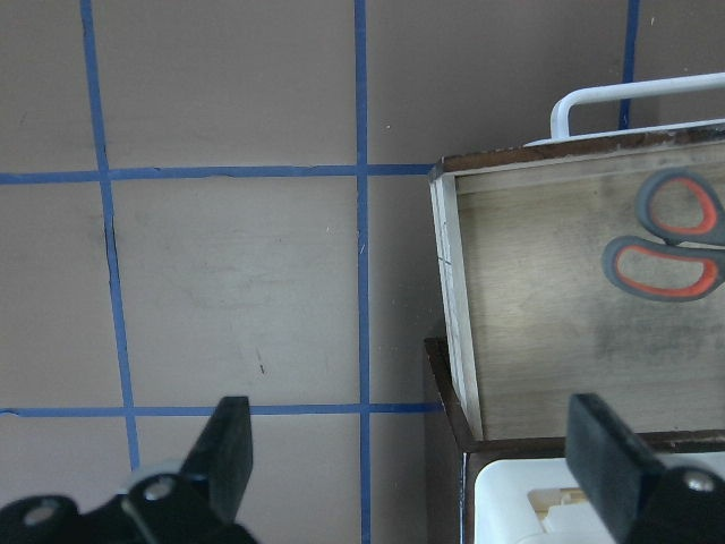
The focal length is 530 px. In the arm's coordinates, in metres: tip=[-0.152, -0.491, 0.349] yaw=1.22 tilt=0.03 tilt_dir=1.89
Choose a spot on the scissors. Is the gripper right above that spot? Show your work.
Scissors: pixel (708, 232)
Where the gripper would land: (384, 241)
Offset right in the image ≈ 0.235 m
Offset up in the image ≈ 0.018 m
Image right, in the arm's axes = (cos(yaw), sin(yaw)) = (cos(1.22), sin(1.22)) = (0.344, 0.939)
Image up, in the arm's axes = (-sin(yaw), cos(yaw)) = (-0.939, 0.344)
Move = offset right × image right + offset up × image up = 0.235 × (0.344, 0.939) + 0.018 × (-0.939, 0.344) = (0.064, 0.227) m
Target = tip + move = (-0.152, -0.491) + (0.064, 0.227) = (-0.088, -0.264) m
Distance to move = √(0.064² + 0.227²) = 0.236 m
Lined up (within 0.02 m)? 0.236 ≥ 0.02, so no
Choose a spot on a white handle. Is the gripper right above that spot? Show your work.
White handle: pixel (655, 87)
Where the gripper would land: (384, 241)
Offset right in the image ≈ 0.173 m
Offset up in the image ≈ 0.117 m
Image right, in the arm's axes = (cos(yaw), sin(yaw)) = (cos(1.22), sin(1.22)) = (0.344, 0.939)
Image up, in the arm's axes = (-sin(yaw), cos(yaw)) = (-0.939, 0.344)
Move = offset right × image right + offset up × image up = 0.173 × (0.344, 0.939) + 0.117 × (-0.939, 0.344) = (-0.050, 0.203) m
Target = tip + move = (-0.152, -0.491) + (-0.050, 0.203) = (-0.202, -0.288) m
Distance to move = √((-0.050)² + 0.203²) = 0.209 m
Lined up (within 0.02 m)? 0.209 ≥ 0.02, so no
